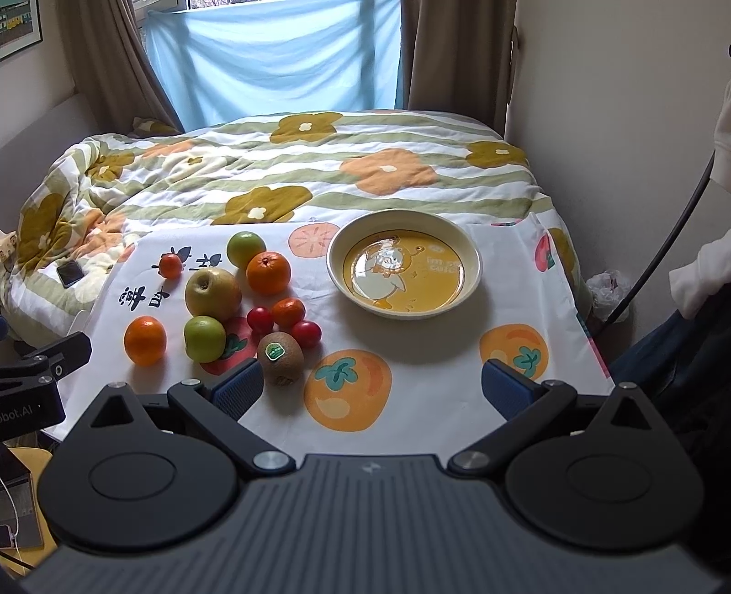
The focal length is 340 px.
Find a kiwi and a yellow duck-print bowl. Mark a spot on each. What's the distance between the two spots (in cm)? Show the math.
Kiwi: at (280, 355), depth ≈ 33.2 cm
Yellow duck-print bowl: at (405, 265), depth ≈ 46.4 cm
Gap in the image plane ≈ 16.9 cm
Depth gap = 46.4 - 33.2 = 13.2 cm
Total distance = sqrt(gap in the image plane^2 + depth gap^2) = sqrt(16.9^2 + 13.2^2) = 21.4 cm
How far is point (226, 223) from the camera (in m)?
0.87
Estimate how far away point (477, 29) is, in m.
1.16
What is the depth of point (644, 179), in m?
0.64
